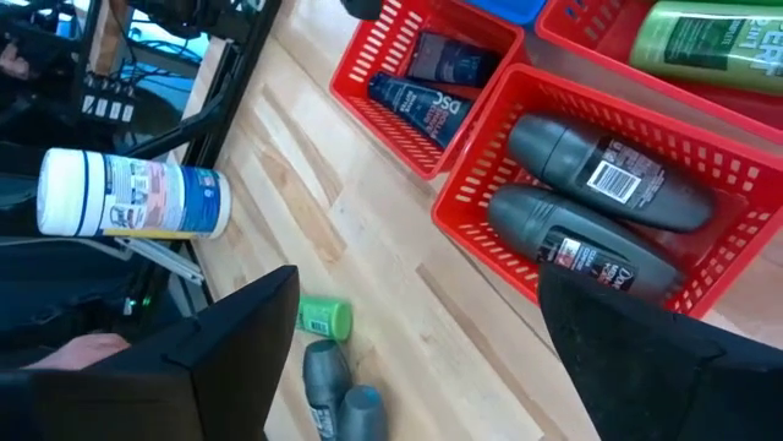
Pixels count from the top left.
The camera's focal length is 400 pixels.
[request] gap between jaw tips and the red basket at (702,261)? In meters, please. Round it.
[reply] 0.19
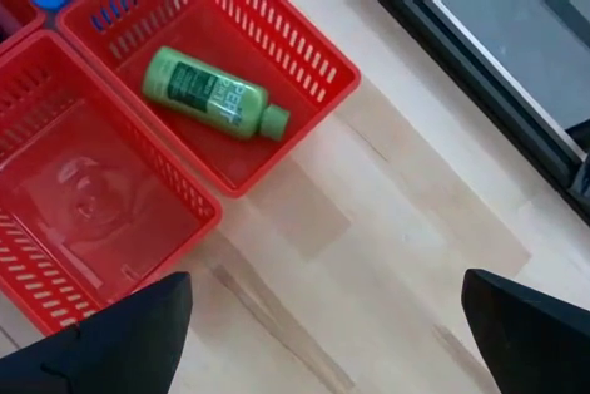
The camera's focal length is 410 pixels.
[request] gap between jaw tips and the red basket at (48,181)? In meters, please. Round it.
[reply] 0.25
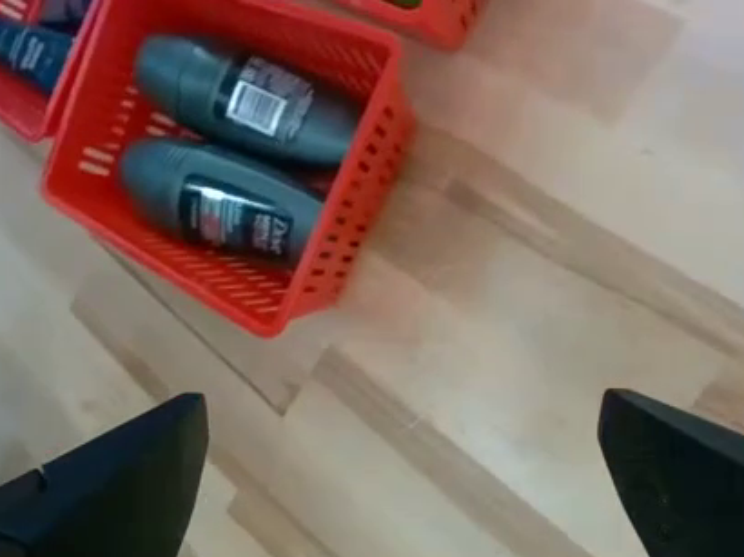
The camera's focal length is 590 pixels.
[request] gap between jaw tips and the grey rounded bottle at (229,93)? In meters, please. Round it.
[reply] 0.19
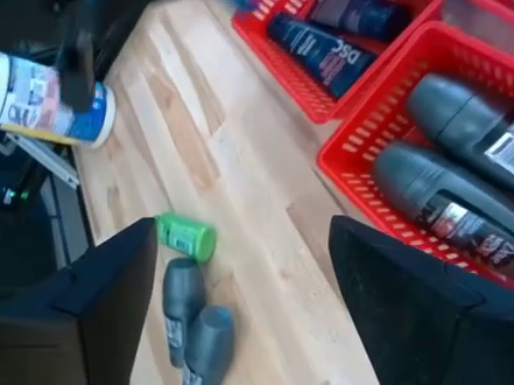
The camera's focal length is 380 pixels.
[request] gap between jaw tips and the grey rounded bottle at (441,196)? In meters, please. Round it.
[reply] 0.16
